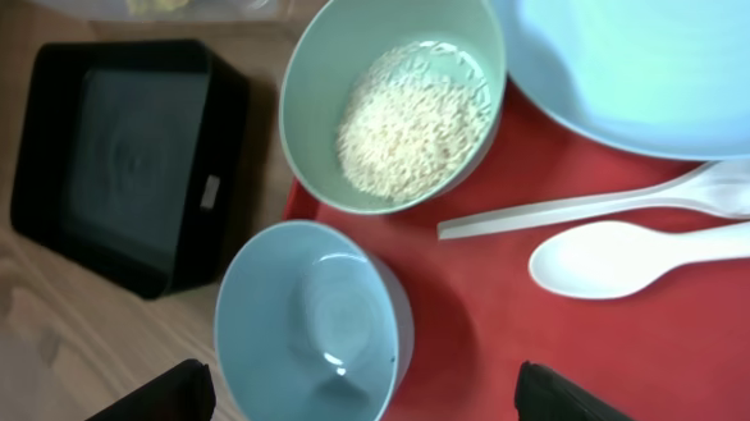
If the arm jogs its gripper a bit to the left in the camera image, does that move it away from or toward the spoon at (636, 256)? away from
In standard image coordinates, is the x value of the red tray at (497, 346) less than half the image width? no
